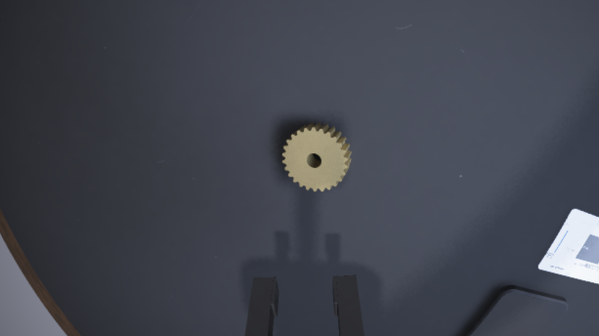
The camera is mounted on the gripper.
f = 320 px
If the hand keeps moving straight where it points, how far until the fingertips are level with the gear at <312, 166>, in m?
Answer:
around 0.076 metres
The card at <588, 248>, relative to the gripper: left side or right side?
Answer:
right
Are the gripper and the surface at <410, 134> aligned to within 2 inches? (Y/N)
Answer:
N
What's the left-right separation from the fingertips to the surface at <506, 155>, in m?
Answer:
right by 0.124 metres
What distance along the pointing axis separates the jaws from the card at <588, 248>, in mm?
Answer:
around 21 millimetres
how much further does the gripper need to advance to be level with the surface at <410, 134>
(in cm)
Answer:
around 7.5 centimetres
